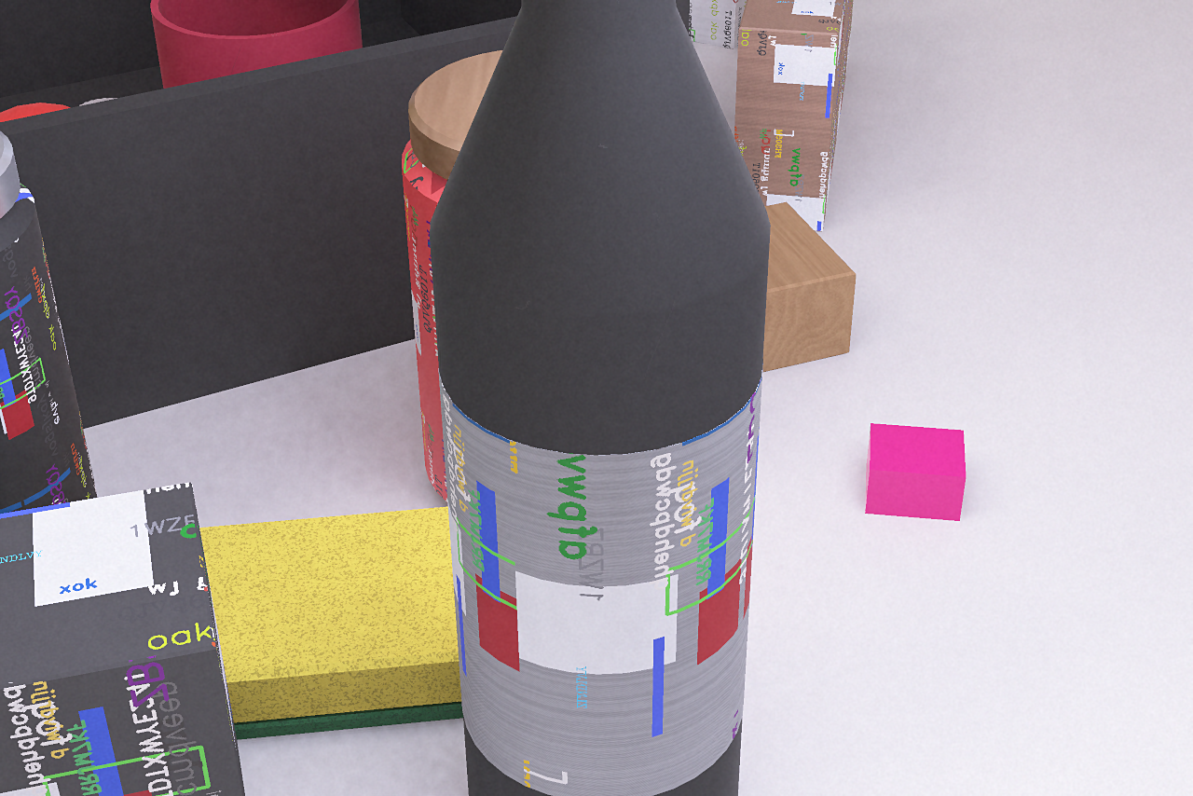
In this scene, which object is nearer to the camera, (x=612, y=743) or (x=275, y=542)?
(x=612, y=743)

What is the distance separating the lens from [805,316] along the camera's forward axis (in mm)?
668

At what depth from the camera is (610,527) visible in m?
0.398

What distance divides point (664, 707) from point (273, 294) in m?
0.285

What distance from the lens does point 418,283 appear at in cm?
56.3

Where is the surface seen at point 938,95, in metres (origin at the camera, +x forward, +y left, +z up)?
(0.872, -0.168, 0.148)

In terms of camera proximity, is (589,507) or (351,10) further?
(351,10)

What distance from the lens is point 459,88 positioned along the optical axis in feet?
1.808

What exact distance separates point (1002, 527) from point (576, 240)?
0.941 feet

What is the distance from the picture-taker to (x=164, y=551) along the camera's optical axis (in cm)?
44.1

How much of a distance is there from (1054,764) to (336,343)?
0.314 meters

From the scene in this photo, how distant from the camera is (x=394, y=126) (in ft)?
2.113

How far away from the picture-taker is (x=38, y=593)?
42.8 centimetres

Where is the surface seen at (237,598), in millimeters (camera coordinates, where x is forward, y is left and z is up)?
(534, 108, -60)

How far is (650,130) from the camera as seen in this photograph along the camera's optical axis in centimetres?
36.0

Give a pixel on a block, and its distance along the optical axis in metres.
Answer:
(915, 472), 0.595 metres

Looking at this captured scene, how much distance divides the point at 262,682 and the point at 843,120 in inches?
17.96

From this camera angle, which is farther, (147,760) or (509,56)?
(147,760)
